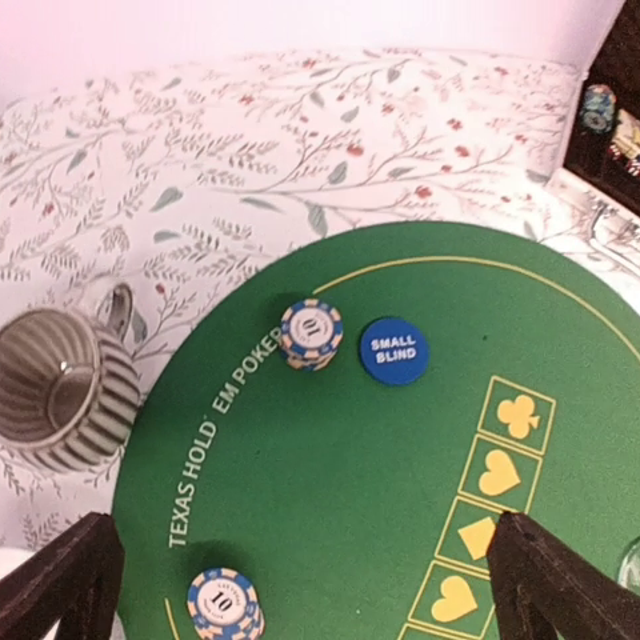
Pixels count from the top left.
> From the wrist camera view, can you tell which is longer in reality, the blue disc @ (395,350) or the striped cup?
striped cup
> Getting the striped cup to the blue disc means moving it which way on screen, right or left?
right
